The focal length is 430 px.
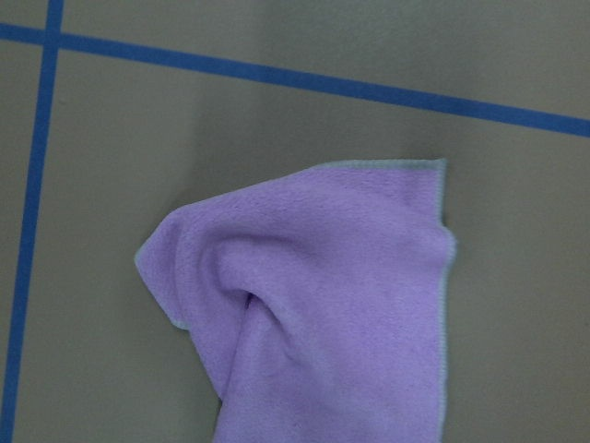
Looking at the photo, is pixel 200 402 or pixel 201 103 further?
pixel 200 402

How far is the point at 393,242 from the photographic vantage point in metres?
0.260

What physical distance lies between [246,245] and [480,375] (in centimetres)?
17.1

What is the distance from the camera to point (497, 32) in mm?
250

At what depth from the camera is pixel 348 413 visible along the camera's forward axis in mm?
269

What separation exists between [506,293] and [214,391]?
0.199 metres

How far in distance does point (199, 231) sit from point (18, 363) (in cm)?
16.7

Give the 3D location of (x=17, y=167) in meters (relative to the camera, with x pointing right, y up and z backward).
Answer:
(-0.180, 0.034, -0.275)

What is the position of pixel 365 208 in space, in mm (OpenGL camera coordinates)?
(42, 7, -258)

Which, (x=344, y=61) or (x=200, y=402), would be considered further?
(x=200, y=402)

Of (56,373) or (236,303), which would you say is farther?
(56,373)

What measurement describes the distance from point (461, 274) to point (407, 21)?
15.7cm

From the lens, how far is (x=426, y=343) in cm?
26.9

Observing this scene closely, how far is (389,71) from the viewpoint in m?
0.256

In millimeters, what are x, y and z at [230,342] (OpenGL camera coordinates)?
(-40, -75, -260)

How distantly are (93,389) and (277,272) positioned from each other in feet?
0.505

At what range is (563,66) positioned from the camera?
0.250 meters

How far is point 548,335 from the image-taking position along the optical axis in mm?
267

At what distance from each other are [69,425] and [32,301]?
90mm

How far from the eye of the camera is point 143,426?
289 mm

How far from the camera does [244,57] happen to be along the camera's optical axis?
0.260 metres
